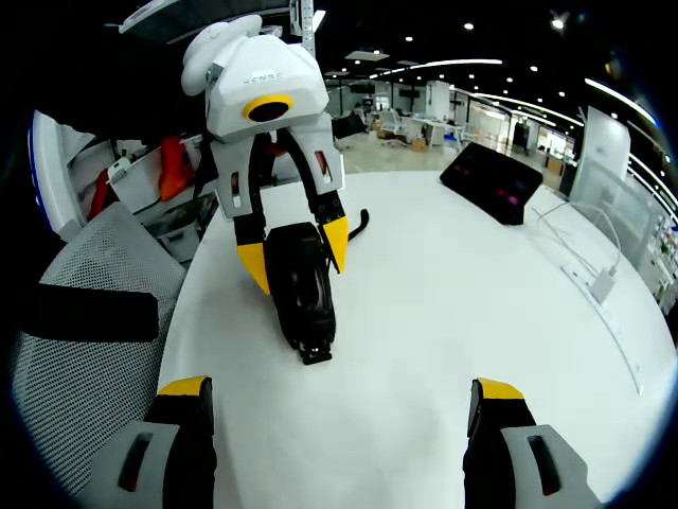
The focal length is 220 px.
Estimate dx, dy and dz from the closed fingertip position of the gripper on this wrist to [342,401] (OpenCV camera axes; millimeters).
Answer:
(-3, 37, 24)

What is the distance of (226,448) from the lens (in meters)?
0.115

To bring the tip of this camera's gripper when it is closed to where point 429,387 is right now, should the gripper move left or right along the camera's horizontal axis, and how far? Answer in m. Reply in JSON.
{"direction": "right", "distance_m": 0.066}

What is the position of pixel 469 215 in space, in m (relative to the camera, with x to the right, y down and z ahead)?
(0.236, -0.100, 0.356)

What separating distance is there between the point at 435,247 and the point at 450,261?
0.103 feet

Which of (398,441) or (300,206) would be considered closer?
(398,441)

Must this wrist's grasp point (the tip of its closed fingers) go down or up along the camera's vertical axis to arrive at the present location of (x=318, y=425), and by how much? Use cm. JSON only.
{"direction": "down", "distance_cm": 5.2}

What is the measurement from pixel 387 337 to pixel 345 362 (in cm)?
4.3

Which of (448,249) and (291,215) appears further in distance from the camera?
(291,215)

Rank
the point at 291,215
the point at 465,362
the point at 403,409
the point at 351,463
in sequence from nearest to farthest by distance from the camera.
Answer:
1. the point at 351,463
2. the point at 403,409
3. the point at 465,362
4. the point at 291,215

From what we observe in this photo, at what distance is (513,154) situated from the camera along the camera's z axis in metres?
3.351

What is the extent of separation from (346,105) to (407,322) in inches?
221.66

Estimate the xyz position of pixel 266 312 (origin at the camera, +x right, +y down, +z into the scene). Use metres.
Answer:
(-0.077, 0.043, 0.219)

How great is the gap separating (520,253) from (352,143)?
3880 mm

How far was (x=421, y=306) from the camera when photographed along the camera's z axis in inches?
8.42

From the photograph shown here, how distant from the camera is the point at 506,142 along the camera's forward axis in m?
3.472

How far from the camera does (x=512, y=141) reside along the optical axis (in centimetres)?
341.3

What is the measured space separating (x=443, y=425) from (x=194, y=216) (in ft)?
4.995

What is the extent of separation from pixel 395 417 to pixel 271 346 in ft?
0.401

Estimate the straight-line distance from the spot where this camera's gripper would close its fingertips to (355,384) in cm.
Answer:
4.5

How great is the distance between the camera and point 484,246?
286mm

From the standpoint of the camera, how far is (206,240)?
0.338 metres

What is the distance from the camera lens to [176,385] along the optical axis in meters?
0.079

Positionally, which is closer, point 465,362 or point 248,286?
point 465,362

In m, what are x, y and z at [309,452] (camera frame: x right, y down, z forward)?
(-0.022, 0.128, 0.119)

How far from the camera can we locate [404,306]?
216 mm

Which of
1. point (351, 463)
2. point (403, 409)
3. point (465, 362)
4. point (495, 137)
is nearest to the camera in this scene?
point (351, 463)
